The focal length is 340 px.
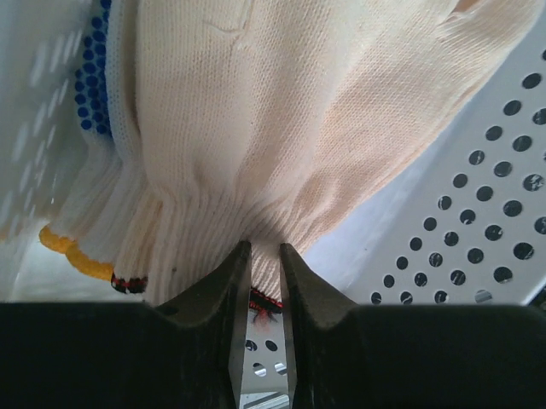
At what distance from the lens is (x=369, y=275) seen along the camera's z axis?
0.734 feet

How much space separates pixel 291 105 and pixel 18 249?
127mm

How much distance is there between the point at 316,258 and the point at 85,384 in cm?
18.6

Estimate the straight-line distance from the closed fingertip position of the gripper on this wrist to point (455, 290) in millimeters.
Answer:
111

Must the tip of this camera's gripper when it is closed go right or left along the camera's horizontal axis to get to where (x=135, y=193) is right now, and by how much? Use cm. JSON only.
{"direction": "left", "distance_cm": 4.5}

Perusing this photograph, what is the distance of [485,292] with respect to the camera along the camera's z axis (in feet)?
0.551

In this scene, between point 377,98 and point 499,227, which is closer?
point 377,98

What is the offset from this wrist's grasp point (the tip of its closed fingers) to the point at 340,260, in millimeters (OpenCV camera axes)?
(49, 16, 68)

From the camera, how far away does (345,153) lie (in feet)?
0.459

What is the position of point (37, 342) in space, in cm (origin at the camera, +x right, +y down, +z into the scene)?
(-2.2, 1.3, 3.2)

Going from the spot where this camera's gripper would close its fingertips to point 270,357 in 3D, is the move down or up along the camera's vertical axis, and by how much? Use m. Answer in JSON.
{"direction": "down", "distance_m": 0.067}

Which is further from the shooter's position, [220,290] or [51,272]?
[51,272]

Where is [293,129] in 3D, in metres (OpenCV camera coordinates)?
(0.010, -0.028, 0.120)

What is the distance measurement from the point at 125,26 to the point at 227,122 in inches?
1.63

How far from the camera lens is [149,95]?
0.344 feet

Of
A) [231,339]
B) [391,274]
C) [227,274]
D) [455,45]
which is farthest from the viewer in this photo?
[391,274]

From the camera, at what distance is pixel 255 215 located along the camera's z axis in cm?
13.2

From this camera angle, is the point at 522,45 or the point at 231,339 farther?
the point at 522,45

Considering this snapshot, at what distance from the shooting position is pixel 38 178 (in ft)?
0.424

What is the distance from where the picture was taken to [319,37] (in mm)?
109

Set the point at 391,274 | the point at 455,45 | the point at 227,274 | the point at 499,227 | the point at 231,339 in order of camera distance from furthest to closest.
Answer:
the point at 391,274, the point at 499,227, the point at 455,45, the point at 227,274, the point at 231,339

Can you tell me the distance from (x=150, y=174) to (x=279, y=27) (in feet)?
0.209

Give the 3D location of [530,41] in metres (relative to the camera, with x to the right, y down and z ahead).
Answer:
(0.138, -0.087, 0.174)

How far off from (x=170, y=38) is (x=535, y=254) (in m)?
0.180

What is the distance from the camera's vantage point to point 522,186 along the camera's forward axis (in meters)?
0.164

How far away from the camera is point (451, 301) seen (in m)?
0.180

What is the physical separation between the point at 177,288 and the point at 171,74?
2.97 inches
